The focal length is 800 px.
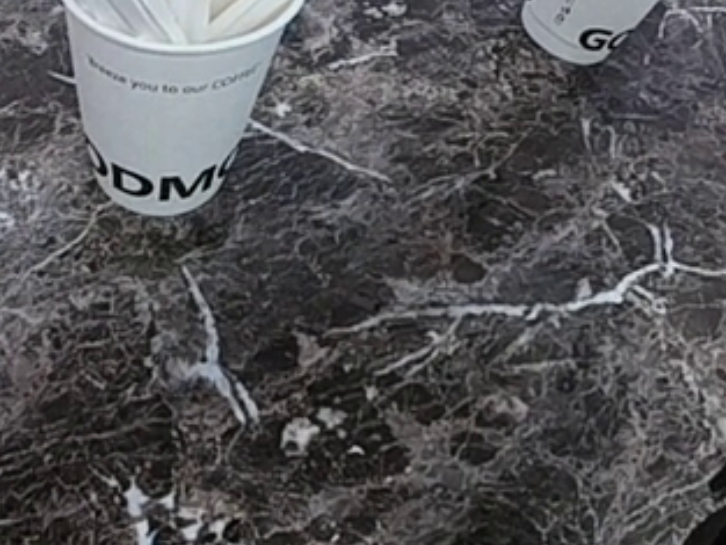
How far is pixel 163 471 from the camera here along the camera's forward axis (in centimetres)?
27.6

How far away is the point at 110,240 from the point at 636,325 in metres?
0.242

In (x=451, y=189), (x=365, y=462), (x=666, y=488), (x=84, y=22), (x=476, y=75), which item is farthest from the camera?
(x=476, y=75)

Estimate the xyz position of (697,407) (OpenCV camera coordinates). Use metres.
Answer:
(0.156, 0.064, 0.349)

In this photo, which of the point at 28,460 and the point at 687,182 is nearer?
the point at 28,460

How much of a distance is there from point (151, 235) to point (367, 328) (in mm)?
98

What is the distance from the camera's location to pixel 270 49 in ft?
0.857

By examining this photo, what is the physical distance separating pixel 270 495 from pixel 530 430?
0.367 feet

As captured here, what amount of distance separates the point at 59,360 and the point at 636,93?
35.8cm

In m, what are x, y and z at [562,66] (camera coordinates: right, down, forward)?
(0.116, -0.123, 0.450)

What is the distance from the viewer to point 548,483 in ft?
1.018

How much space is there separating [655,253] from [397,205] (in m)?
0.139

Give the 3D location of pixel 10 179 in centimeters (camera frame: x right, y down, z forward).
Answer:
(-15.2, -3.9, 32.0)

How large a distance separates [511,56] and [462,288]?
16.6 centimetres

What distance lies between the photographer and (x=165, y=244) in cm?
32.4

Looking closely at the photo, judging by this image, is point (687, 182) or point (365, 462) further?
point (687, 182)

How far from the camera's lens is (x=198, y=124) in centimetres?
27.5

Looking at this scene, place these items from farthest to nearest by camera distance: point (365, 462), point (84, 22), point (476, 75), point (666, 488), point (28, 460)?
point (476, 75) > point (666, 488) > point (365, 462) > point (28, 460) > point (84, 22)

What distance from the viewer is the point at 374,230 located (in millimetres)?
354

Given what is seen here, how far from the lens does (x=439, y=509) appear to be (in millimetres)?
294

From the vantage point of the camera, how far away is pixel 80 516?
0.853ft

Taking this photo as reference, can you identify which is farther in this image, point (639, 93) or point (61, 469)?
point (639, 93)

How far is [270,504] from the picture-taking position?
0.280 metres
